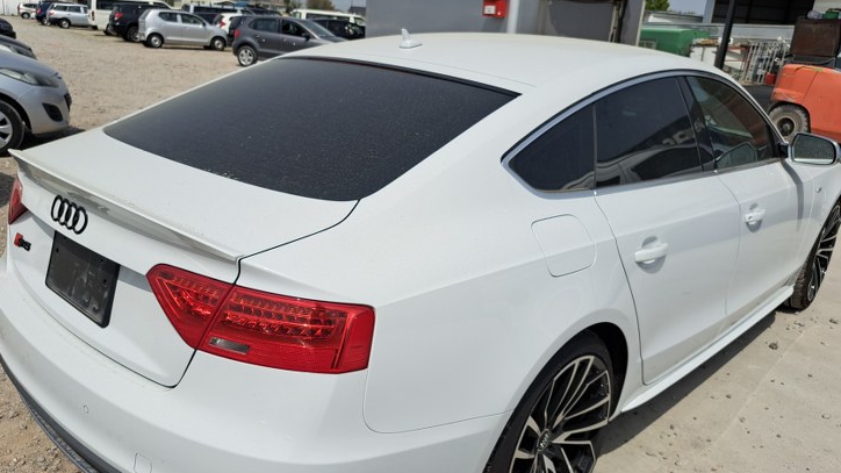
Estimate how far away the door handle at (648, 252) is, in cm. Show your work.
Edges: (634, 261), (668, 245)
Physical size ≈ 10.0 cm
Size in the image = √((668 - 634)² + (261 - 245)²) = 38 px
Focal length ≈ 640 px
Depth = focal length × physical size / size in the image = 640 × 10.0 / 38 = 168.4 cm
